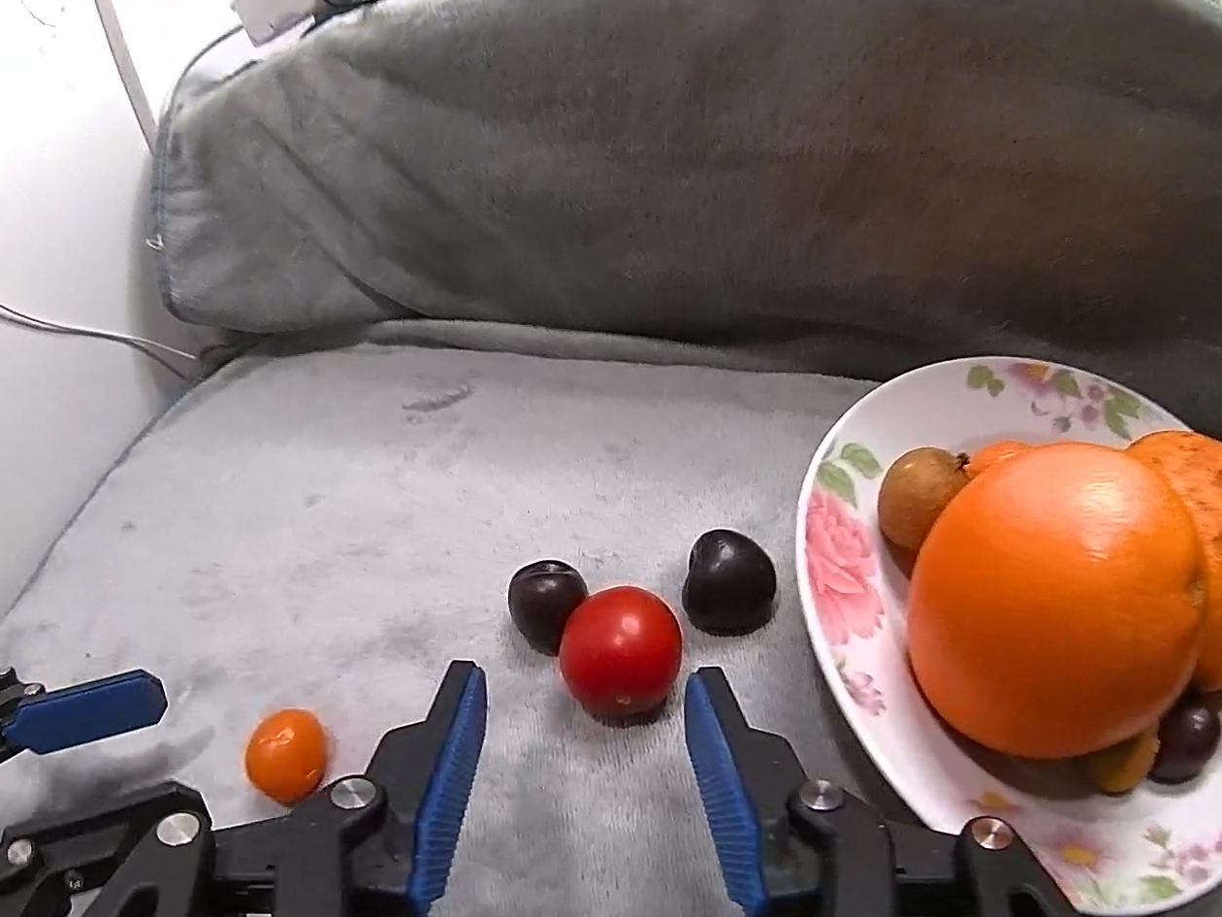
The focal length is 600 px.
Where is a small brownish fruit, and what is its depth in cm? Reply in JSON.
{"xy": [920, 500], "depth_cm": 13.3}
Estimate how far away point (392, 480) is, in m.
0.238
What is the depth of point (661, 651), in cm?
13.9
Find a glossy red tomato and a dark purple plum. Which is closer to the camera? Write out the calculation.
Glossy red tomato: at (620, 650), depth ≈ 13.8 cm
Dark purple plum: at (544, 597), depth ≈ 16.1 cm
Depths: 13.8 < 16.1
Closer to the camera: glossy red tomato
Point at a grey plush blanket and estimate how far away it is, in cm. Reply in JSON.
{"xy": [343, 539], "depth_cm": 22.1}
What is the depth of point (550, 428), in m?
0.237
